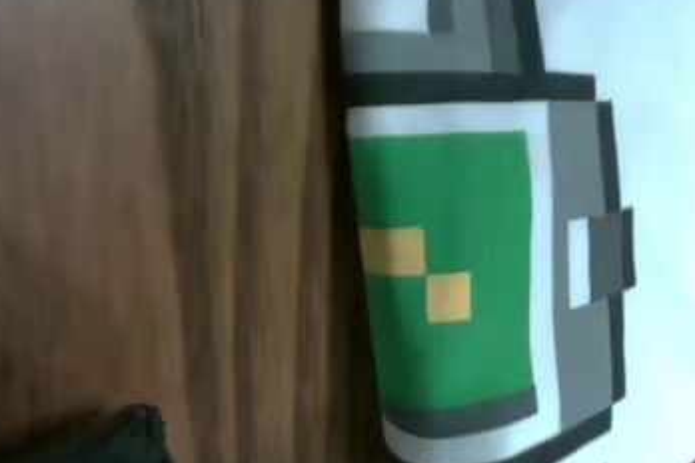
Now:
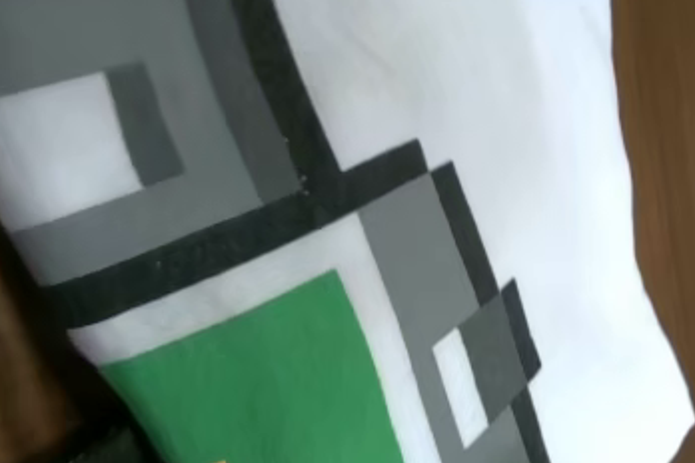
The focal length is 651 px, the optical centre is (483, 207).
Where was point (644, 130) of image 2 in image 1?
out of view
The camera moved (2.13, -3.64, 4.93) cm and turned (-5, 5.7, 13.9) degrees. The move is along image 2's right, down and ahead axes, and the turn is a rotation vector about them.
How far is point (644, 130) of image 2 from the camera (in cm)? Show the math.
Same point in image 1: out of view, so can't triangulate
Estimated depth ≈ 31.8 cm
